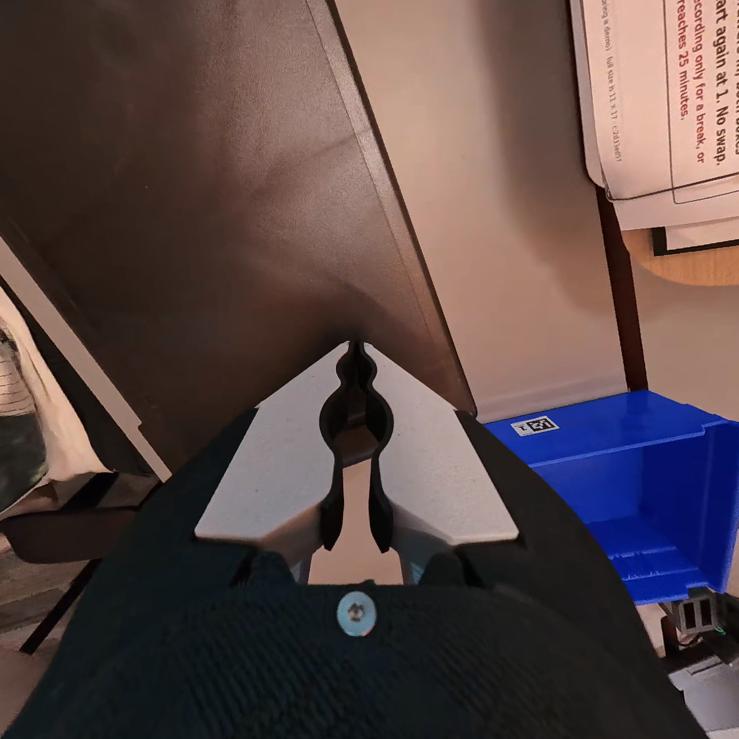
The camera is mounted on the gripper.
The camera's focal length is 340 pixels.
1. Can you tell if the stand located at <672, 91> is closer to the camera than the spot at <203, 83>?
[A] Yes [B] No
[B] No
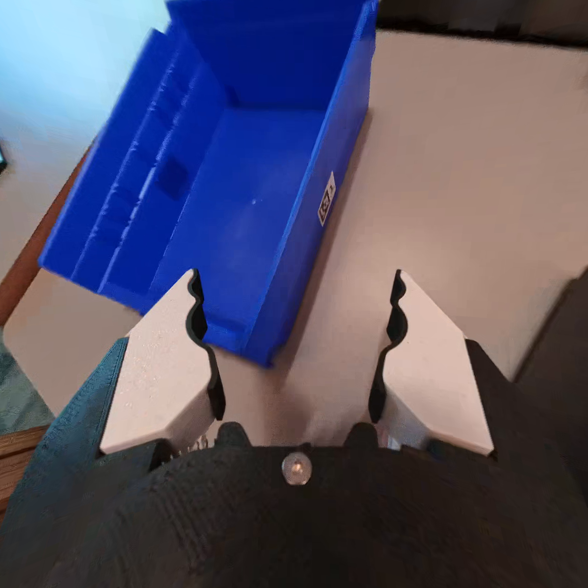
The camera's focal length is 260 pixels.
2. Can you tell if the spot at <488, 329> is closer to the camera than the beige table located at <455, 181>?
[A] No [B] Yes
[B] Yes
